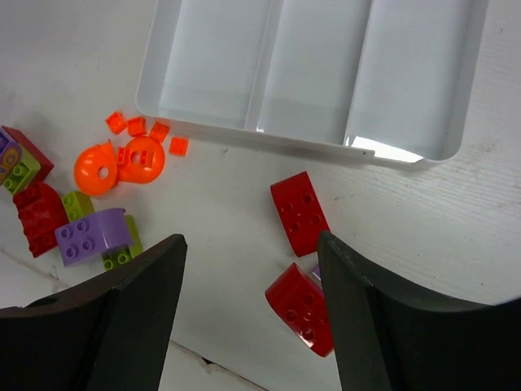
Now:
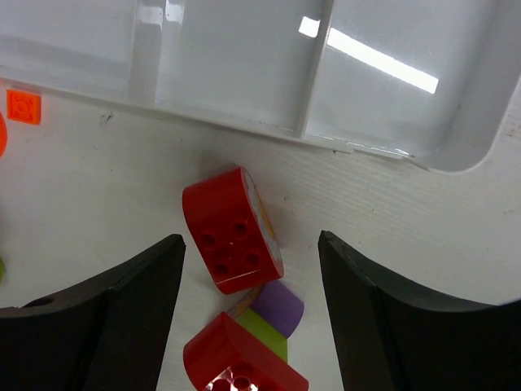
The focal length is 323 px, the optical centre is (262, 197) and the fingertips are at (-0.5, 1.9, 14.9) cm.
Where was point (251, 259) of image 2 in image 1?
[314, 219]
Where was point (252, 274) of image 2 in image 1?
[315, 234]
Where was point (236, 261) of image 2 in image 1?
[304, 220]
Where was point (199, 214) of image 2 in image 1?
[281, 192]
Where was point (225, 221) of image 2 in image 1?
[297, 195]
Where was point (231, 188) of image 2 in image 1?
[301, 179]
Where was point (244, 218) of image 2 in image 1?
[309, 193]
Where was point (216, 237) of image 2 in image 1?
[292, 204]
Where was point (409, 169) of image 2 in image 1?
[421, 175]
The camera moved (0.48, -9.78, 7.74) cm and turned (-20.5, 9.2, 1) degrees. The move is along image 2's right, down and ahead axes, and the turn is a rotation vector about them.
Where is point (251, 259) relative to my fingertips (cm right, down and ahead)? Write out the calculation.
In image 1: (314, 219)
Lens distortion: small
Without the rotation = (314, 219) rotated by (20.5, -9.2, -1) degrees = (262, 100)
Shift in y = 100 - 259 = -159 px
Pixels from centre = 100 - 197 = -97 px
Depth = (focal length * move down - pixels from centre * move ahead) / shift = (323 * (-9.78) - (-97) * 7.74) / (-159) = (-3158.94 - (-750.78)) / (-159) = -2408.16 / (-159) = 15.1 cm
Right of the camera = (x - centre x) * depth / focal length = (251 - 262) * 15.1 / 323 = -0.5 cm
Down from the camera = (y - centre y) * depth / focal length = (259 - 197) * 15.1 / 323 = 2.9 cm
From the fingertips = (right, down, depth) - fingertips = (-0.5, 2.9, 15.1) - (-0.5, 1.9, 14.9) = (0.0, 1.0, 0.2) cm
Between the fingers? yes
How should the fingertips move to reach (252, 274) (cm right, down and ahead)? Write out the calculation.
In image 1: (315, 234)
Lens distortion: small
Without the rotation = (315, 234) rotated by (20.5, -9.2, -1) degrees = (262, 116)
Shift in y = 116 - 274 = -158 px
Pixels from centre = 116 - 197 = -81 px
Depth = (focal length * move down - pixels from centre * move ahead) / shift = (323 * (-9.78) - (-81) * 7.74) / (-158) = (-3158.94 - (-626.94)) / (-158) = -2532 / (-158) = 16.0 cm
Right of the camera = (x - centre x) * depth / focal length = (252 - 262) * 16.0 / 323 = -0.5 cm
Down from the camera = (y - centre y) * depth / focal length = (274 - 197) * 16.0 / 323 = 3.8 cm
From the fingertips = (right, down, depth) - fingertips = (-0.5, 3.8, 16.0) - (-0.5, 1.9, 14.9) = (0.0, 1.9, 1.1) cm
Between the fingers? no
